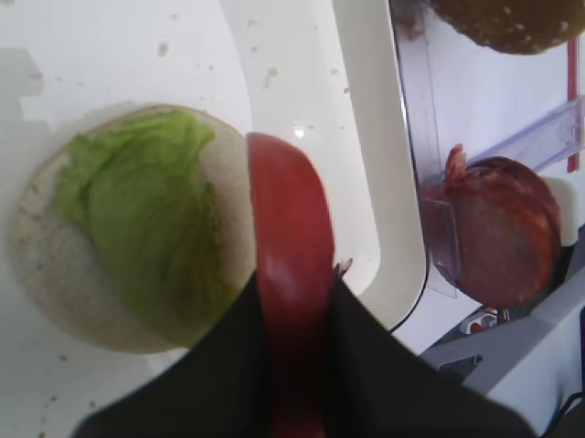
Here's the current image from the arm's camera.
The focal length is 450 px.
> distance from the surface at (430, 145) to the surface at (427, 288)?
A: 8.7 centimeters
B: 34.0 centimeters
C: 13.7 centimeters
D: 21.6 centimeters
A
> Let me know the depth of the surface at (430, 145).
A: 20.7 centimeters
B: 7.7 centimeters
C: 12.6 centimeters
A
> Can you tell how far the surface at (508, 326) is from the camera?
A: 158.5 centimeters
B: 74.8 centimeters
C: 35.3 centimeters
D: 335.6 centimeters
C
> Which lies at a shorter distance from the camera: the surface at (399, 168) or the surface at (212, 393)?
A: the surface at (399, 168)
B: the surface at (212, 393)
B
> How far off is the surface at (303, 312) from whoever took this picture?
A: 9.6 centimeters
B: 17.6 centimeters
A
> In this picture, how far from the camera is the surface at (478, 188)?
A: 11.7 centimeters
B: 21.1 centimeters
C: 38.1 centimeters
D: 6.5 centimeters
B
> How much is the distance from the surface at (212, 393) to the surface at (399, 168)?
A: 8.4 centimeters
B: 16.3 centimeters
C: 4.4 centimeters
D: 31.5 centimeters
B
> does the camera sit more than 20 centimeters from the surface at (427, 288)
A: Yes
B: No
A
